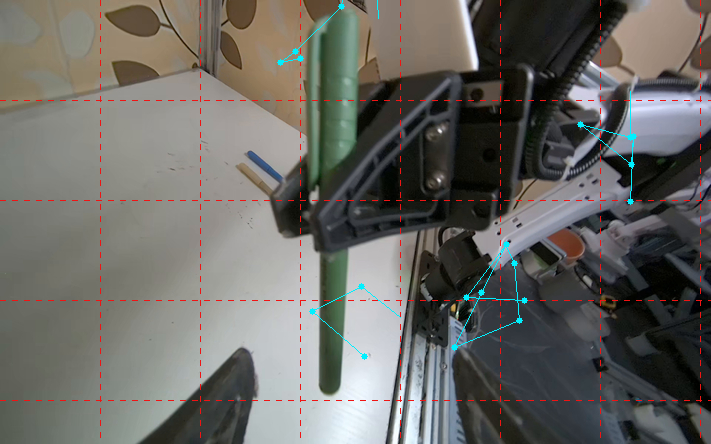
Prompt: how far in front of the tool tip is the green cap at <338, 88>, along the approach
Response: 1.0 inches

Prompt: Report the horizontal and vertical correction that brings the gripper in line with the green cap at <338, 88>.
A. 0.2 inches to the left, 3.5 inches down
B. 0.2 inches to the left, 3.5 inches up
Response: B

